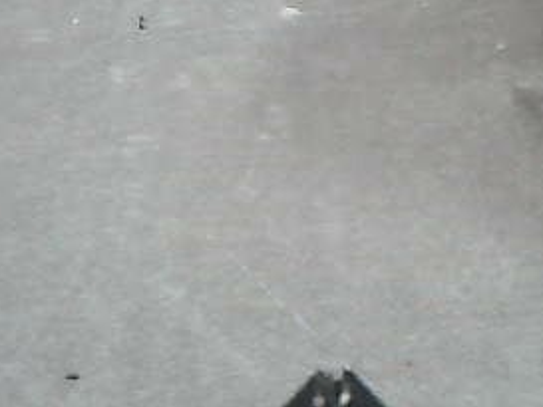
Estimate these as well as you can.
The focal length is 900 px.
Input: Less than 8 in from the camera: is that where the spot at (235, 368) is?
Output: no
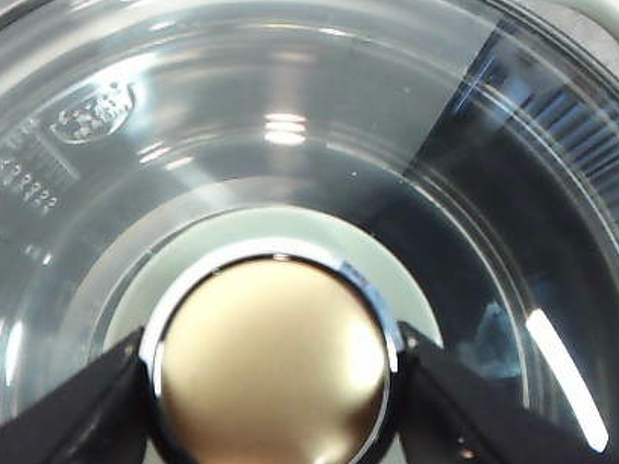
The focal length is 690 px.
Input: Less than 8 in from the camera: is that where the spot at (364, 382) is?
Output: yes
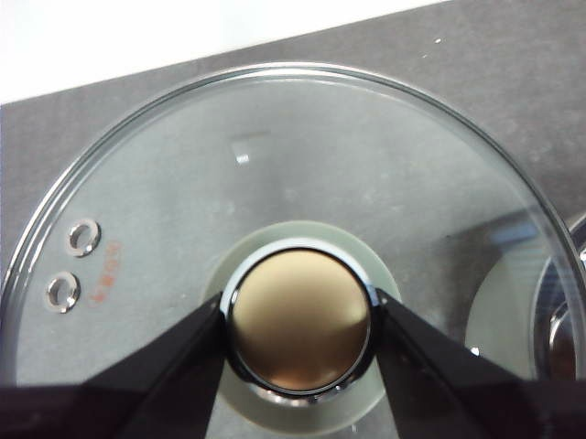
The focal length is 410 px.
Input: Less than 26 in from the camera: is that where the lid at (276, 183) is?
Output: yes
